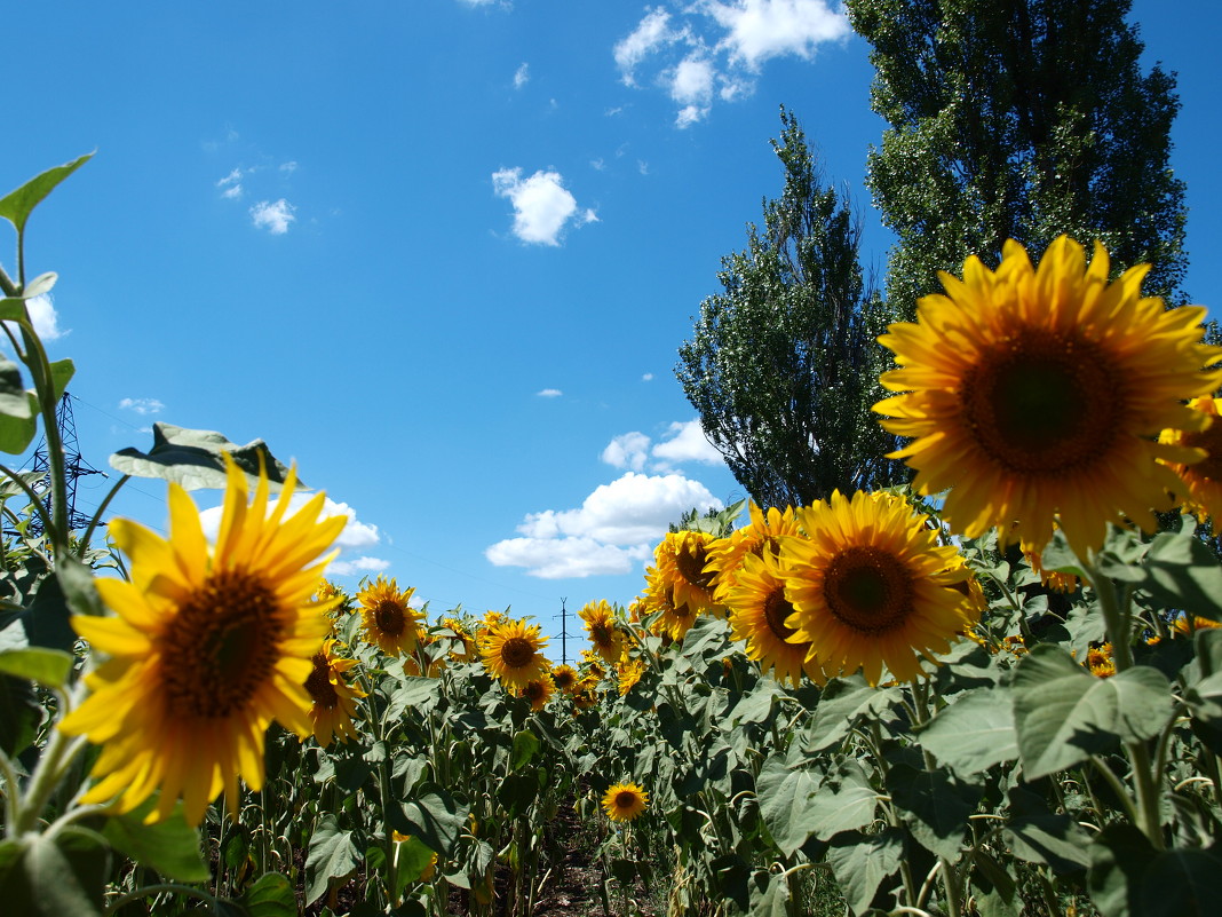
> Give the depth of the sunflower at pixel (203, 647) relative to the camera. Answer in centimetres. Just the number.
50.9
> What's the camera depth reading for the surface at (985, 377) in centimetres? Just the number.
58.1
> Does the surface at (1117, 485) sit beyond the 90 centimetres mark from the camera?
No
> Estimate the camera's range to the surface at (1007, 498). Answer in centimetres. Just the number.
58.1
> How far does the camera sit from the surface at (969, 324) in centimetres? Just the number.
57.7
